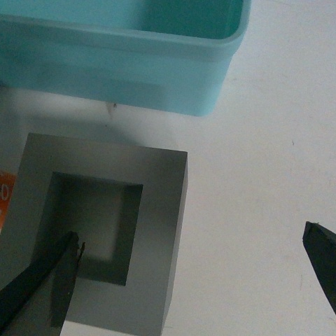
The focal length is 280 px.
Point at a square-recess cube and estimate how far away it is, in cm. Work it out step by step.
Position in the image: (153, 224)
Opposite edges: (8, 210), (177, 247)
Apparent span = sqrt((177 - 8)^2 + (247 - 210)^2) = 173 px
Actual span: about 9.5 cm
Depth = focal length * actual span / apparent span = 280 * 9.5 / 173 = 15.4 cm
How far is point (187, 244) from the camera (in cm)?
21.4
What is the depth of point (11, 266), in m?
0.145
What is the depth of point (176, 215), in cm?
13.9
